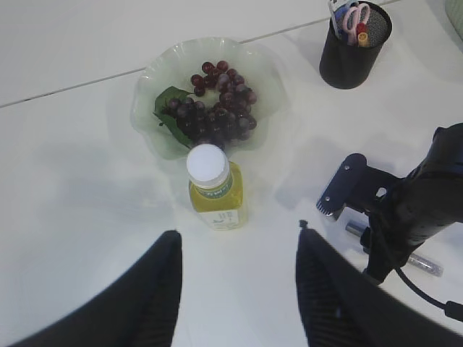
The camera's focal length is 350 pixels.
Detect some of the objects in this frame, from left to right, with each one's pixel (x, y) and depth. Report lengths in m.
- green leaf: [161, 102], 0.531 m
- pale green bowl: [175, 66], 0.575 m
- yellow bottle with white cap: [215, 186], 0.344 m
- dark grape bunch: [230, 120], 0.502 m
- black pen holder: [342, 65], 0.527 m
- pink-handled scissors: [355, 11], 0.491 m

